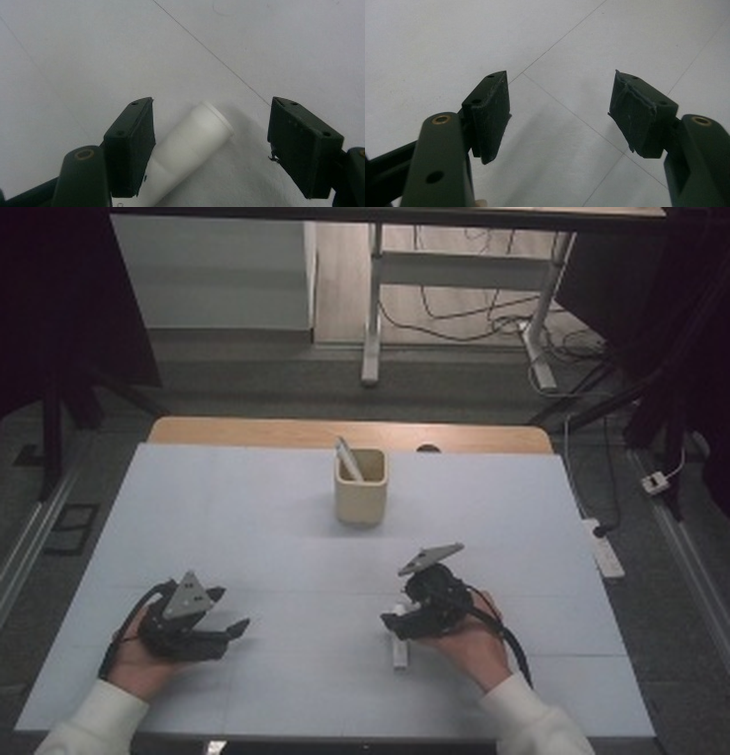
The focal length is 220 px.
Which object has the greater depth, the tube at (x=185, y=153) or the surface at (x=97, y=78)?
the surface at (x=97, y=78)
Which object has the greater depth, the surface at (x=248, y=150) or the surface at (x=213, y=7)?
the surface at (x=213, y=7)
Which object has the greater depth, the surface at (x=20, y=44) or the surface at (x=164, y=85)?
the surface at (x=20, y=44)
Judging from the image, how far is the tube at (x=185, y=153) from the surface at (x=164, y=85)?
5.2 centimeters
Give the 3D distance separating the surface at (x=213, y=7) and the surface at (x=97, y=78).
9.3 centimeters
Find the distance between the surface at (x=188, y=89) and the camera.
13.5 centimeters
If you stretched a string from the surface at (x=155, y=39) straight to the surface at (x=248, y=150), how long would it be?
9.3 centimeters
